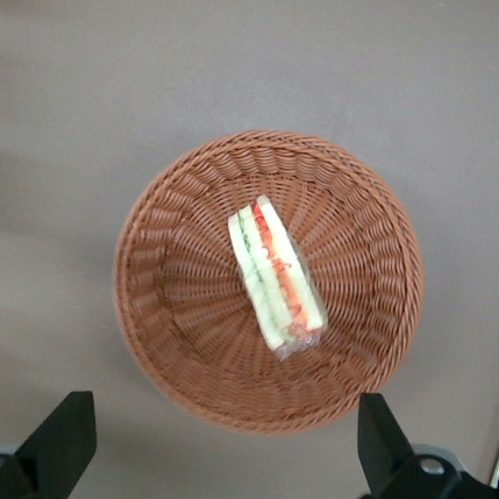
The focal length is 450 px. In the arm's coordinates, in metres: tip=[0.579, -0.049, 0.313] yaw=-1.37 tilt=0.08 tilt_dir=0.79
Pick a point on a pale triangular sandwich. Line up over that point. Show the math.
Pale triangular sandwich: at (273, 275)
Spot straight below the gripper: (259, 291)
Offset right in the image: about 0.012 m
Offset up in the image: about 0.013 m
Image right, in the arm's axes = (cos(yaw), sin(yaw)) = (cos(-1.37), sin(-1.37)) = (0.199, -0.980)
Image up, in the arm's axes = (-sin(yaw), cos(yaw)) = (0.980, 0.199)
Move = offset right * image right + offset up * image up = 0.012 * (0.199, -0.980) + 0.013 * (0.980, 0.199) = (0.015, -0.009) m
Target = tip + move = (0.579, -0.049) + (0.015, -0.009) = (0.594, -0.058) m
Distance to move = sqrt(0.015^2 + (-0.009)^2) = 0.017 m
Lined up before the move (within 0.02 m)? 0.017 < 0.02, so yes
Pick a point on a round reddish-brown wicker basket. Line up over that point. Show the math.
Round reddish-brown wicker basket: at (169, 332)
Spot straight below the gripper: (259, 291)
Offset right in the image: about -0.099 m
Offset up in the image: about -0.058 m
Image right, in the arm's axes = (cos(yaw), sin(yaw)) = (cos(-1.37), sin(-1.37)) = (0.199, -0.980)
Image up, in the arm's axes = (-sin(yaw), cos(yaw)) = (0.980, 0.199)
Move = offset right * image right + offset up * image up = -0.099 * (0.199, -0.980) + (-0.058) * (0.980, 0.199) = (-0.077, 0.085) m
Target = tip + move = (0.579, -0.049) + (-0.077, 0.085) = (0.502, 0.036) m
Distance to move = sqrt((-0.077)^2 + 0.085^2) = 0.115 m
Lined up before the move (within 0.02 m)? 0.115 >= 0.02, so no
